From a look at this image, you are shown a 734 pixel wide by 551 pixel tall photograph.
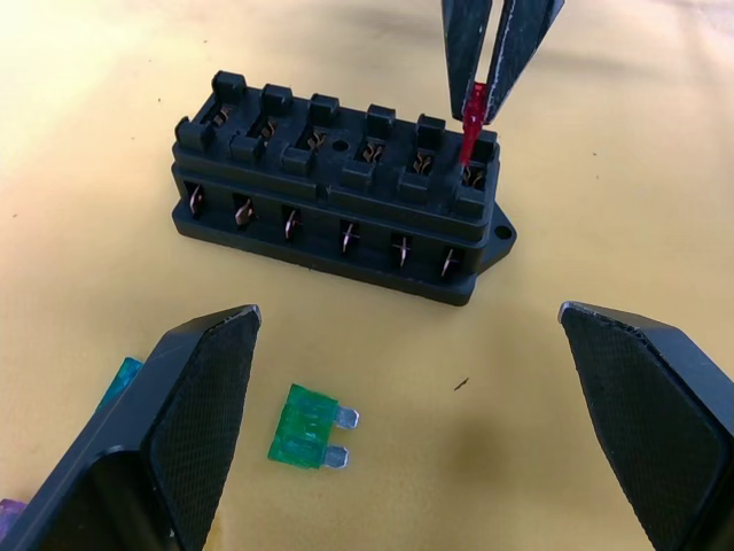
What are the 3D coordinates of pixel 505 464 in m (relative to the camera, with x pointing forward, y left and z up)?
(0.107, -0.034, -0.045)

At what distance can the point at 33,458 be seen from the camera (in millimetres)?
108

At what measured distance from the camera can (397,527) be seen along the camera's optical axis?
10.2cm

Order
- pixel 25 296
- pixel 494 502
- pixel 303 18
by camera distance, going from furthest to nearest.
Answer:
pixel 303 18 > pixel 25 296 > pixel 494 502

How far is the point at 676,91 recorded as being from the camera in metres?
0.20

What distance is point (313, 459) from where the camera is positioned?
0.11 meters

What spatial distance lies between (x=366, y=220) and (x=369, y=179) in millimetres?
12

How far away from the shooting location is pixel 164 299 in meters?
0.14

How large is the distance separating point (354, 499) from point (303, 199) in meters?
0.08

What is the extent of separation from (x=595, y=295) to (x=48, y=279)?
16.5cm

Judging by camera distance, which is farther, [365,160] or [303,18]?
[303,18]

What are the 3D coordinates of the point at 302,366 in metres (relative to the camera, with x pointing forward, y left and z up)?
(0.123, 0.017, -0.025)

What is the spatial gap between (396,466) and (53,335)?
0.10 meters

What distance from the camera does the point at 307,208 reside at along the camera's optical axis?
0.429 ft

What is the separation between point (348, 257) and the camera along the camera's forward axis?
0.445 feet

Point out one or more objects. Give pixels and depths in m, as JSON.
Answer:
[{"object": "fuse box", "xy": [338, 194], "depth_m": 0.125}]

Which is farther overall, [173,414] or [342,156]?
[342,156]

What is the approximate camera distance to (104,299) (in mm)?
133
